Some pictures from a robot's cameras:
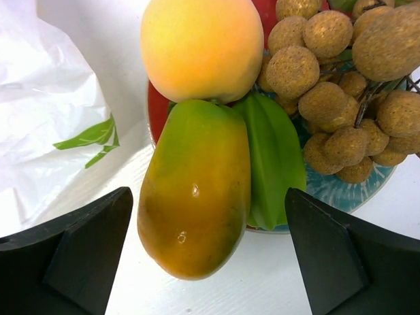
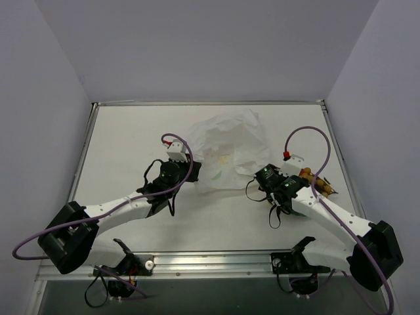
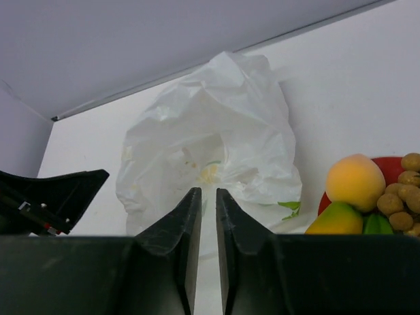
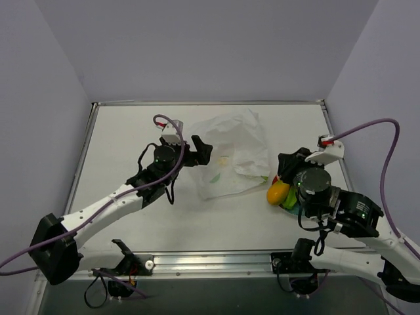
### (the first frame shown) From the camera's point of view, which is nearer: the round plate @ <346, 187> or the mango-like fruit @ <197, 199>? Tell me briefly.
Going with the mango-like fruit.

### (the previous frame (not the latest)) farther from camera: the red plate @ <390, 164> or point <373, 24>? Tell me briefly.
Point <373, 24>, it's more distant.

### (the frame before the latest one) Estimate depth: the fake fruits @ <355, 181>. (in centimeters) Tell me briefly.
Roughly 35.6 centimeters from the viewpoint.

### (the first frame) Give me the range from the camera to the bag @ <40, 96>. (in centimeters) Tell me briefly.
The bag @ <40, 96> sits about 15.6 centimeters away.

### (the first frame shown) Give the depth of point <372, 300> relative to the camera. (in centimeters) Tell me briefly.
7.0 centimeters.

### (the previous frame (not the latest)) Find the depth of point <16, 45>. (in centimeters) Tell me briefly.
About 70.5 centimeters from the camera.

